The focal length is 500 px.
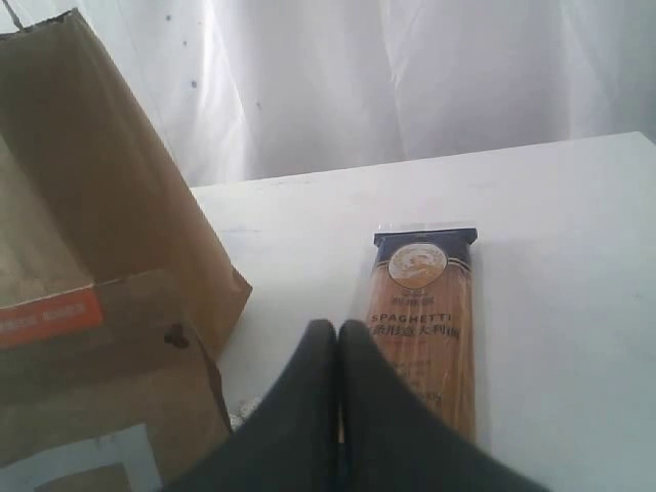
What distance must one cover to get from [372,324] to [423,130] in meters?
0.48

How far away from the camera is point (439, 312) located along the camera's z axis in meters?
0.39

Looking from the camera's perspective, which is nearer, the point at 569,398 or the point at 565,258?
the point at 569,398

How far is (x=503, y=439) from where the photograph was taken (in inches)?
12.18

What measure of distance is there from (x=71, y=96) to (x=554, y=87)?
64.9cm

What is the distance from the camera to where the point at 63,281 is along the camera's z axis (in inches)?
12.91

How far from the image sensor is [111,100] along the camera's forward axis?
0.32 metres

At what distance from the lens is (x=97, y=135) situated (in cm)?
31.3

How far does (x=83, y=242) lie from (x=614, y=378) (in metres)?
0.36

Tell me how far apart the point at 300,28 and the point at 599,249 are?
50.9 cm

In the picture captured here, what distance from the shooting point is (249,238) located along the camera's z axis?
1.992 ft

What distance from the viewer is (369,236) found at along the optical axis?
562 millimetres

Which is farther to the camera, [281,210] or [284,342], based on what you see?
[281,210]

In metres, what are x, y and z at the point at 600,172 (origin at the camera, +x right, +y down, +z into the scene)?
(0.317, -0.059, 0.592)

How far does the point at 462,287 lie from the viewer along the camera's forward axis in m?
0.41

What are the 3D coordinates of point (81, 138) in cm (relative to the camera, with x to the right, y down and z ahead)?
(-14.9, -5.1, 30.9)

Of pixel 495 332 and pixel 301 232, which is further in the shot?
pixel 301 232

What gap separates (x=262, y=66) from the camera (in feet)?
2.58

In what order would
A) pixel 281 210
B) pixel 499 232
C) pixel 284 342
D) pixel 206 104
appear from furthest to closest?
1. pixel 206 104
2. pixel 281 210
3. pixel 499 232
4. pixel 284 342

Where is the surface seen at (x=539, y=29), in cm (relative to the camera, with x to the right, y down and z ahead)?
(28.9, -26.4, 69.2)

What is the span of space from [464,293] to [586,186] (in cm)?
26.4

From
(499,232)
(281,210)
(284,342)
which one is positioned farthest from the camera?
(281,210)

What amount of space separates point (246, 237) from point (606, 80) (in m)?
0.54
